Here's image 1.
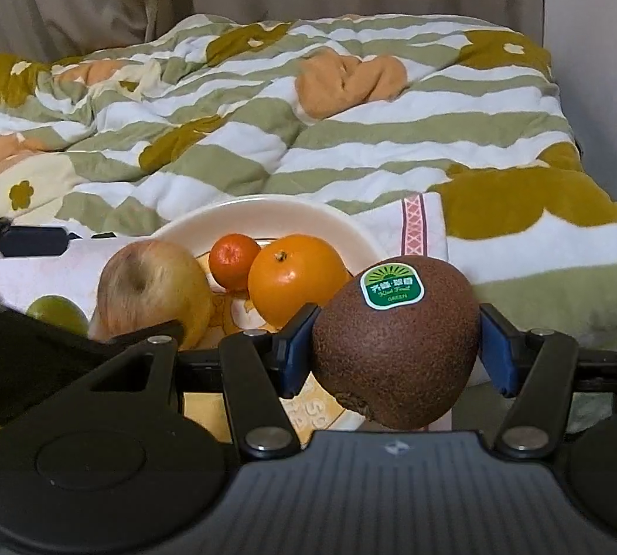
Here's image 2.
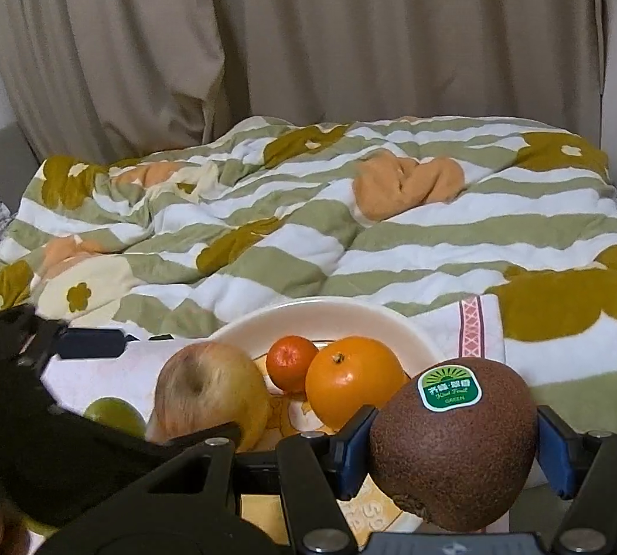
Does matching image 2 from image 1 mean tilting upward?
yes
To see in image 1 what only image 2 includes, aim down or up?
up
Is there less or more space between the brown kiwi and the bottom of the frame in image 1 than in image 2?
more
